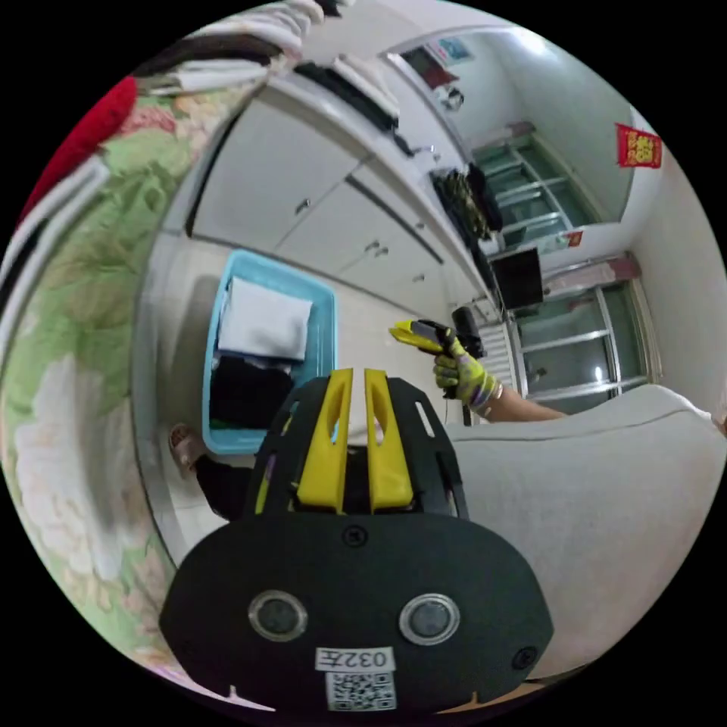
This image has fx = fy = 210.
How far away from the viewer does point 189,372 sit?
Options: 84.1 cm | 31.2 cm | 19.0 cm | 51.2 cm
51.2 cm
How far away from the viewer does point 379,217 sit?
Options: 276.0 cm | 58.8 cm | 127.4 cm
58.8 cm
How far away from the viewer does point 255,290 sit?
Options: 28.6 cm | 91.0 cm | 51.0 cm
51.0 cm
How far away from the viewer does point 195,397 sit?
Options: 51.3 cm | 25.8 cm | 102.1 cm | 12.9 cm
51.3 cm
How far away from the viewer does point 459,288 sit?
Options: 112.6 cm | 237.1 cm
112.6 cm
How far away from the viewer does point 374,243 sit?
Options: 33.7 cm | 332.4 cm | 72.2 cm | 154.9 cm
72.2 cm
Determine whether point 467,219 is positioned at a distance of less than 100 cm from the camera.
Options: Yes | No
Yes
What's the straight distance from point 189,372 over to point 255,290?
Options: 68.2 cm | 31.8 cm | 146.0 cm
31.8 cm
